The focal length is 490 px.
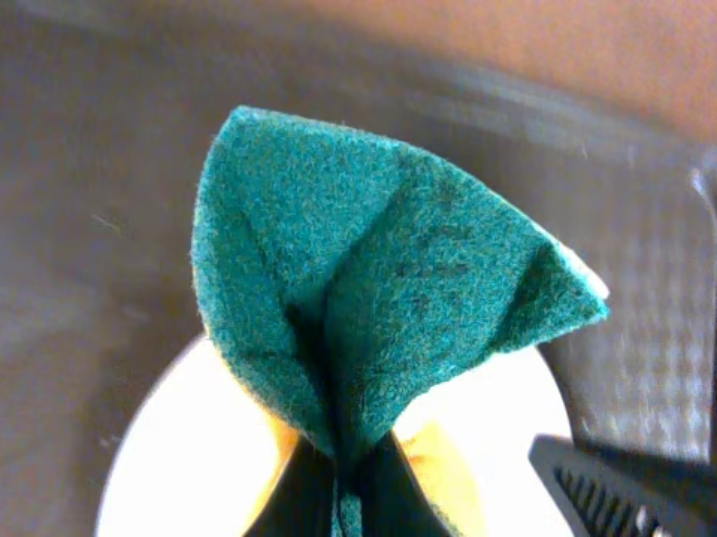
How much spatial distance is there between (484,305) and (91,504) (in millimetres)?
163

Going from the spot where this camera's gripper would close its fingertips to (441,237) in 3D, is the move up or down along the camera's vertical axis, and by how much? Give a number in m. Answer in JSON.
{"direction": "up", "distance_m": 0.040}

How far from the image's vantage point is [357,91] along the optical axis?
0.214 metres

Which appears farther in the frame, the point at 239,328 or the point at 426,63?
the point at 426,63

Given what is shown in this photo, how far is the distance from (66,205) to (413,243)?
0.467 ft

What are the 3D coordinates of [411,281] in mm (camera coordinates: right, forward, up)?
(10, 90, -2)

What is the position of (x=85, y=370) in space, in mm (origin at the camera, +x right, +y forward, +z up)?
(-98, 172, -37)

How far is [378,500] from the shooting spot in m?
0.063

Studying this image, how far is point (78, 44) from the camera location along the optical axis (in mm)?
177

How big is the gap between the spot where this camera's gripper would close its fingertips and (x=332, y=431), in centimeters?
1.2

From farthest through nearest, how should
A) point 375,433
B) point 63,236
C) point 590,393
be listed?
1. point 590,393
2. point 63,236
3. point 375,433

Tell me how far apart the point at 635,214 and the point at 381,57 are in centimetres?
16.4

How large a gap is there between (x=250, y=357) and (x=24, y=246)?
0.427 ft

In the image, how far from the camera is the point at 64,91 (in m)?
0.175

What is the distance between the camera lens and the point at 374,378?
8.6 centimetres

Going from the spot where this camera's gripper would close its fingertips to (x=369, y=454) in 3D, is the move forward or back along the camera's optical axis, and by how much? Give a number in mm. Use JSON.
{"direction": "back", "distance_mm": 18}

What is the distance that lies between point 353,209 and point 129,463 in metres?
0.133

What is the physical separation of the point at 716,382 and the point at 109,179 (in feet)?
1.100

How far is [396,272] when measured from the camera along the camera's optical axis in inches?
3.60

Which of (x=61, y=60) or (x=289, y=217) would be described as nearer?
(x=289, y=217)

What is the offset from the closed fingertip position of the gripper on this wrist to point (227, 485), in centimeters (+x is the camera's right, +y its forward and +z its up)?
(-4.7, 8.5, -4.7)

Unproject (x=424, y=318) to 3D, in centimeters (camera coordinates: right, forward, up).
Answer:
(1.2, 8.9, -0.9)

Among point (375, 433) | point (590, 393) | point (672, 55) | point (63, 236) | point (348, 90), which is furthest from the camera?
point (672, 55)

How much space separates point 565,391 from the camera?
0.806 feet

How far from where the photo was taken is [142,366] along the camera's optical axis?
7.05 inches

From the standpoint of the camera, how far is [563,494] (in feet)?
0.687
